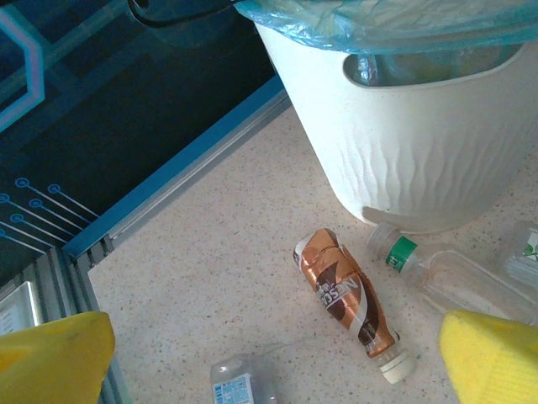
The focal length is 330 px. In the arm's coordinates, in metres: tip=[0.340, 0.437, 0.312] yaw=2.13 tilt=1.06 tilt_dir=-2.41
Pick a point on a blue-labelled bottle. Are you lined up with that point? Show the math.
Blue-labelled bottle: at (239, 383)
Spot straight below the gripper: (362, 392)
Offset right in the image ≈ -0.113 m
Offset up in the image ≈ 0.007 m
Image right, in the arm's axes = (cos(yaw), sin(yaw)) = (cos(2.13), sin(2.13)) = (-0.531, 0.848)
Image up, in the arm's axes = (-sin(yaw), cos(yaw)) = (-0.848, -0.531)
Move = offset right · image right + offset up · image up = -0.113 · (-0.531, 0.848) + 0.007 · (-0.848, -0.531) = (0.054, -0.100) m
New position = tip + move = (0.340, 0.437) + (0.054, -0.100) = (0.394, 0.337) m
Distance to move = √(0.054² + (-0.100)²) = 0.114 m
Lined up (within 0.02 m)? 0.114 ≥ 0.02, so no
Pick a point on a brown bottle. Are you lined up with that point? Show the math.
Brown bottle: at (349, 299)
Spot straight below the gripper: (362, 392)
Offset right in the image ≈ 0.003 m
Offset up in the image ≈ 0.078 m
Image right, in the arm's axes = (cos(yaw), sin(yaw)) = (cos(2.13), sin(2.13)) = (-0.531, 0.848)
Image up, in the arm's axes = (-sin(yaw), cos(yaw)) = (-0.848, -0.531)
Move = offset right · image right + offset up · image up = 0.003 · (-0.531, 0.848) + 0.078 · (-0.848, -0.531) = (-0.068, -0.039) m
New position = tip + move = (0.340, 0.437) + (-0.068, -0.039) = (0.272, 0.398) m
Distance to move = √((-0.068)² + (-0.039)²) = 0.078 m
Lined up (within 0.02 m)? 0.078 ≥ 0.02, so no
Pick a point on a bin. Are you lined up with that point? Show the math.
Bin: at (420, 151)
Spot straight below the gripper: (362, 392)
Offset right in the image ≈ 0.079 m
Offset up in the image ≈ 0.144 m
Image right, in the arm's axes = (cos(yaw), sin(yaw)) = (cos(2.13), sin(2.13)) = (-0.531, 0.848)
Image up, in the arm's axes = (-sin(yaw), cos(yaw)) = (-0.848, -0.531)
Move = offset right · image right + offset up · image up = 0.079 · (-0.531, 0.848) + 0.144 · (-0.848, -0.531) = (-0.164, -0.009) m
New position = tip + move = (0.340, 0.437) + (-0.164, -0.009) = (0.176, 0.428) m
Distance to move = √((-0.164)² + (-0.009)²) = 0.164 m
Lined up (within 0.02 m)? 0.164 ≥ 0.02, so no
